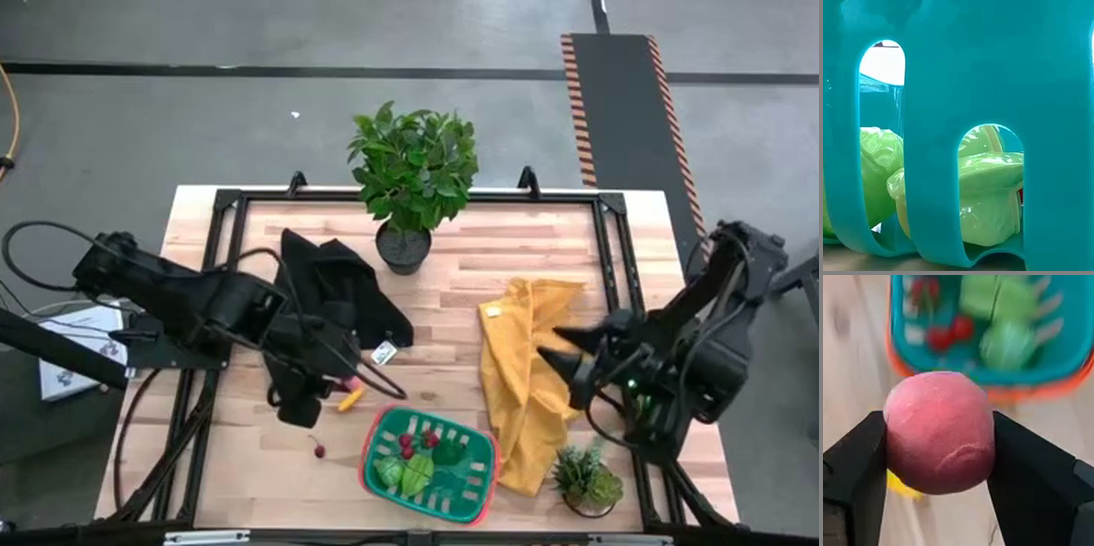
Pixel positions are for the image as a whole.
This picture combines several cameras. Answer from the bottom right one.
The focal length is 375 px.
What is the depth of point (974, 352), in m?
0.362
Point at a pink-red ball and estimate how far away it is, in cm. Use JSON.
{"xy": [939, 426], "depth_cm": 9.4}
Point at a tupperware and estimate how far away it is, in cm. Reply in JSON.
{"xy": [918, 305], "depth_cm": 36.8}
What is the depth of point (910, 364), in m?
0.279
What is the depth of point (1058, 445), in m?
0.364
